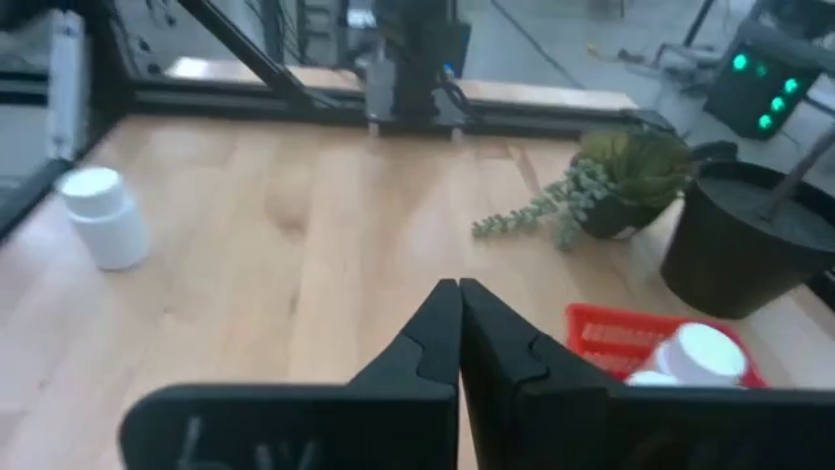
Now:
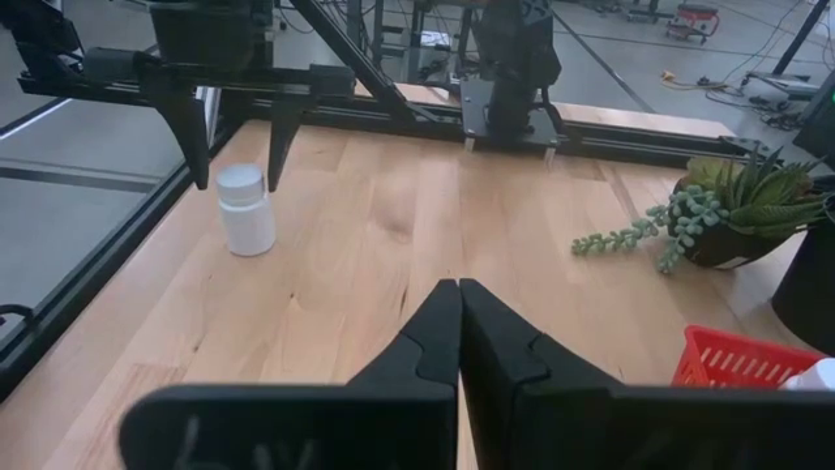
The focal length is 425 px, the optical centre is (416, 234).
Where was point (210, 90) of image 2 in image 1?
[73, 84]
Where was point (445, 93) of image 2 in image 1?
[353, 76]
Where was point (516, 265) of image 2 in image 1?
[415, 254]
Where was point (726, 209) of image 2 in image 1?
[613, 182]
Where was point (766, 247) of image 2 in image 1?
[650, 216]
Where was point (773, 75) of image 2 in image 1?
[683, 45]
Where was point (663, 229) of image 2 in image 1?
[561, 204]
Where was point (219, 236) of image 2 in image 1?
[84, 251]
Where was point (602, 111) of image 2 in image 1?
[513, 88]
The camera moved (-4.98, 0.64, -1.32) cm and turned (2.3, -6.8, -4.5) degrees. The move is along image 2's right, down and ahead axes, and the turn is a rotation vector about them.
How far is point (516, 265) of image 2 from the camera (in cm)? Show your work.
In image 1: (415, 254)
Lens distortion: small
Corrected for the turn = (415, 254) rotated by (-2.3, 6.8, 4.5) degrees = (463, 273)
Shift in x = 463 - 516 = -53 px
Pixels from centre = 463 - 416 = 47 px
Depth = (focal length * move right - pixels from centre * move ahead) / shift = (425 * (-4.98) - 47 * (-1.32)) / (-53) = (-2116.5 - (-62.04)) / (-53) = -2054.46 / (-53) = 38.8 cm
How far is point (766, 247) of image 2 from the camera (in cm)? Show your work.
In image 1: (650, 216)
Lens distortion: small
Corrected for the turn = (650, 216) rotated by (-2.3, 6.8, 4.5) degrees = (721, 254)
Shift in x = 721 - 766 = -45 px
Pixels from centre = 721 - 416 = 305 px
Depth = (focal length * move right - pixels from centre * move ahead) / shift = (425 * (-4.98) - 305 * (-1.32)) / (-45) = (-2116.5 - (-402.6)) / (-45) = -1713.9 / (-45) = 38.1 cm
